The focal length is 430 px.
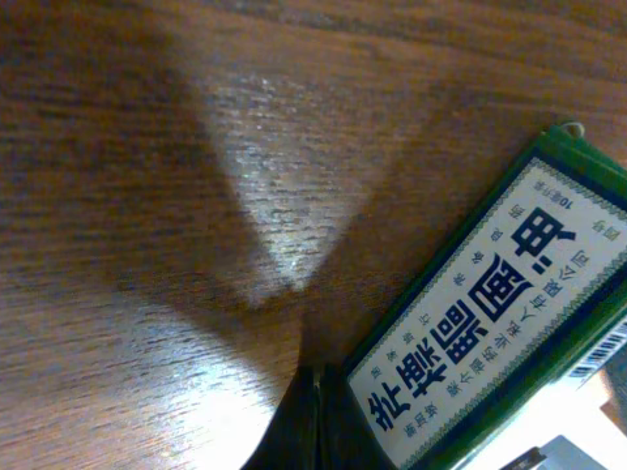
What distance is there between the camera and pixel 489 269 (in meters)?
0.080

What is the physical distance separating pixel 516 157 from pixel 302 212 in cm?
4.7

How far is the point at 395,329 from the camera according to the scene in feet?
0.297

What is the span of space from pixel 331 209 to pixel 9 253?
0.041 m

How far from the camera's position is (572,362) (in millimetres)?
70

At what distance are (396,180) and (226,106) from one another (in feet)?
0.106

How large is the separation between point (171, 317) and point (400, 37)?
0.050m

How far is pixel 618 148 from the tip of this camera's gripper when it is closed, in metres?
0.093

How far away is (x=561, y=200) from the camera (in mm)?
73

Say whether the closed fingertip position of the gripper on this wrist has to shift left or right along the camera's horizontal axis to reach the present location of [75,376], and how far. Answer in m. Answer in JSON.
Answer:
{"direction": "left", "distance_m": 0.035}

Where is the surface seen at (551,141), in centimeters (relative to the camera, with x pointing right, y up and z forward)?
(4.4, 1.7, 7.6)

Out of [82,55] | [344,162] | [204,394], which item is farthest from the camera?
[204,394]

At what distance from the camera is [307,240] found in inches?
2.66

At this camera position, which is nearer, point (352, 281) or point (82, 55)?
point (82, 55)

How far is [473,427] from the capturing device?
7.7 cm

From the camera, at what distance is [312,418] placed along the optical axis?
0.069 m

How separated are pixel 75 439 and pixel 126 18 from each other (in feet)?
0.220

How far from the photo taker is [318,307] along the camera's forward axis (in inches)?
3.20

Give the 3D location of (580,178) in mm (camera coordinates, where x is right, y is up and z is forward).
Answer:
(46, 10, 72)

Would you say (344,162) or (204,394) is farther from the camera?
(204,394)

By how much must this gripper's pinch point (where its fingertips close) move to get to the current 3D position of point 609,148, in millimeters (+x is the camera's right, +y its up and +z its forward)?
(70, 55, 4)

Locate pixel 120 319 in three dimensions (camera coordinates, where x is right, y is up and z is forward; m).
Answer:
(-0.027, -0.012, 0.059)

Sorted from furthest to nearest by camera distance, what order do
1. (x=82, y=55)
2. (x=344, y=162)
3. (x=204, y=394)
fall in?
(x=204, y=394)
(x=344, y=162)
(x=82, y=55)

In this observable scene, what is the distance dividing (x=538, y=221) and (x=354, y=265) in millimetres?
34

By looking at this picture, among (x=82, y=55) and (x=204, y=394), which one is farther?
(x=204, y=394)

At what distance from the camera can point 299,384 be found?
81 millimetres
